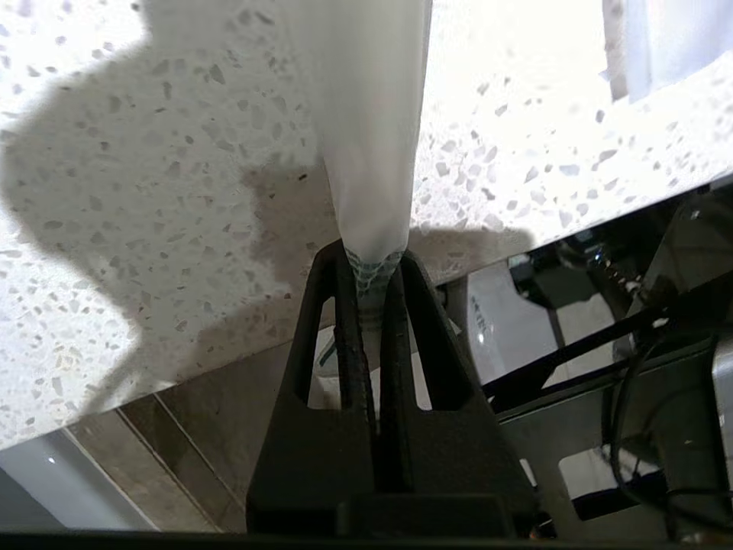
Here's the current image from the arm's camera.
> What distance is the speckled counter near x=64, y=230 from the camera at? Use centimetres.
Its depth is about 13.1 cm.
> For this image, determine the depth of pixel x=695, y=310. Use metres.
That's 0.279 m.
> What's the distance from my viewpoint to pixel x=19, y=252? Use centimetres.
That's 13.3 cm.
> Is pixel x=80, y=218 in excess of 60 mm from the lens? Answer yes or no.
yes
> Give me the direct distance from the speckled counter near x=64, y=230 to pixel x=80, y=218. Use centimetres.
About 0.6 cm, straight-line.
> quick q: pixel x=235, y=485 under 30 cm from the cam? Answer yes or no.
no
